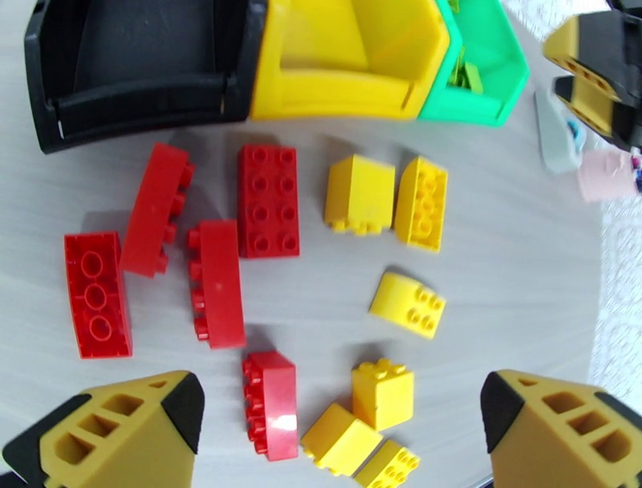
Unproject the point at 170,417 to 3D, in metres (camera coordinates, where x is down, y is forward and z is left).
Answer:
(0.048, 0.072, 0.043)

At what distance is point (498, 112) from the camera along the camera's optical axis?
270mm

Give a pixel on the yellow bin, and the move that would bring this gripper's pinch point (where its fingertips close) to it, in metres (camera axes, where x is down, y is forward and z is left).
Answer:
[337, 85], offset (-0.136, 0.091, -0.001)

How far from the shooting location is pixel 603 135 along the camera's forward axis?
19.4cm

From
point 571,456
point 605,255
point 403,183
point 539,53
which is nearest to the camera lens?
point 571,456

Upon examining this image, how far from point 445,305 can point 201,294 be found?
0.204 metres

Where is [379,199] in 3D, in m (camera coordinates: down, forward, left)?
(-0.023, 0.207, -0.030)

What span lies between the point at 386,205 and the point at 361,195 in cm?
1.9

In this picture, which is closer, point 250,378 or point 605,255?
point 250,378

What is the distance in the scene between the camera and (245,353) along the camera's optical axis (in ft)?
0.628

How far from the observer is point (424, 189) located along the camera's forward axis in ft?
0.793

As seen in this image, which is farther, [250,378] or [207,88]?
[250,378]

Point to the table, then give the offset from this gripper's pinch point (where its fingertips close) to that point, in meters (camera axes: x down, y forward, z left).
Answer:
[497, 266], offset (-0.019, 0.228, -0.169)

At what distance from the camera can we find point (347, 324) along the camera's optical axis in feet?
0.745

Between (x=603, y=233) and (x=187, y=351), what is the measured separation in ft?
2.598

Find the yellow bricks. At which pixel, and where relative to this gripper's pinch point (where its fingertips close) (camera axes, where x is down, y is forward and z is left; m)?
(359, 193), offset (-0.074, 0.110, -0.014)

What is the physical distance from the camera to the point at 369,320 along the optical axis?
0.775 ft

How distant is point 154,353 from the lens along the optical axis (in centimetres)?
16.4

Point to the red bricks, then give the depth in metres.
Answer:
(269,201), 0.185 metres

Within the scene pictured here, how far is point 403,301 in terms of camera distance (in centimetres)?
22.9

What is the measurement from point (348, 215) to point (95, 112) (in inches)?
5.97

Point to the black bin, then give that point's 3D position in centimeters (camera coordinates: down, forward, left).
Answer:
(136, 105), at (-6.4, 13.2, 9.4)
